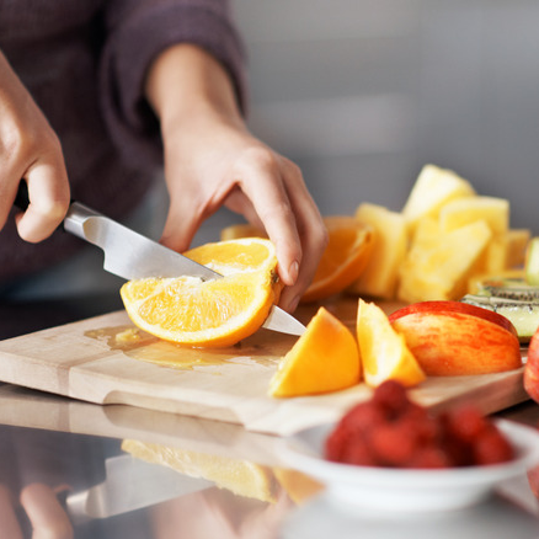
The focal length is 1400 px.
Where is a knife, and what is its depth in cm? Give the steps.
Pixel: (143, 254)
Opposite edges: (17, 195), (303, 330)
Apparent span = √((303 − 17)² + (330 − 195)²) = 316 px
Physical span ≈ 18.2 cm
Depth = focal length × physical span ÷ apparent span = 1400 × 18.2 ÷ 316 = 80.6 cm
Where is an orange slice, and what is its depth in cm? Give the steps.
Pixel: (209, 298)
Opposite edges: (133, 321), (276, 273)
Apparent span = √((276 − 133)² + (321 − 273)²) = 151 px
Physical span ≈ 8.4 cm
Depth = focal length × physical span ÷ apparent span = 1400 × 8.4 ÷ 151 = 77.9 cm
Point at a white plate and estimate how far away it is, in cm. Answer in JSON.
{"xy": [411, 479], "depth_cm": 53.1}
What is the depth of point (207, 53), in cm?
97.8
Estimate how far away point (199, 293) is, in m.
0.78
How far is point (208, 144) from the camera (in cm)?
86.6
